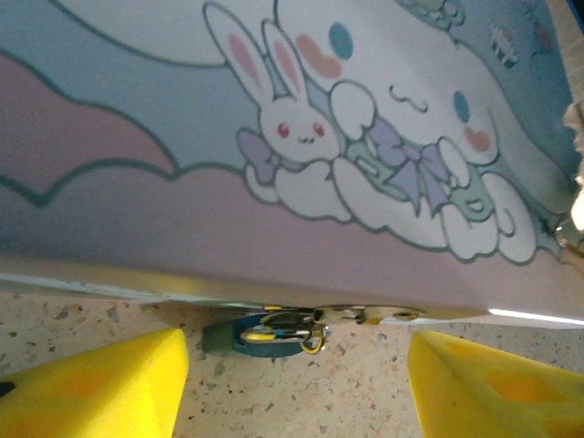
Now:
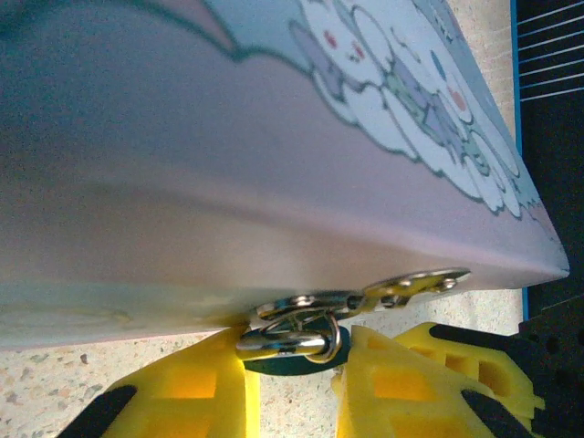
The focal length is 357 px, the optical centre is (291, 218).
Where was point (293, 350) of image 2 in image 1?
moved
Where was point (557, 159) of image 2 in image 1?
out of view
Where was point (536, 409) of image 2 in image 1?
out of view
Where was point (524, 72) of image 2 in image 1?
out of view
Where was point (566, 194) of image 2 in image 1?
out of view
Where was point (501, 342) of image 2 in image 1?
moved
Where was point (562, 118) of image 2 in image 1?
out of view
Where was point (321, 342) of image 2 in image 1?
moved
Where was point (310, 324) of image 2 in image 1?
moved
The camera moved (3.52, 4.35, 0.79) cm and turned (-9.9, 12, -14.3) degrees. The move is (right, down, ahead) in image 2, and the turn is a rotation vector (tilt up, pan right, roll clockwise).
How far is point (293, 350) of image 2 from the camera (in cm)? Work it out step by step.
Match in image 1: it moved, so can't triangulate
Depth by eye: about 6.7 cm
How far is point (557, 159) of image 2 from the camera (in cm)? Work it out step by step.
Match in image 1: out of view, so can't triangulate
Depth by eye: about 51.7 cm
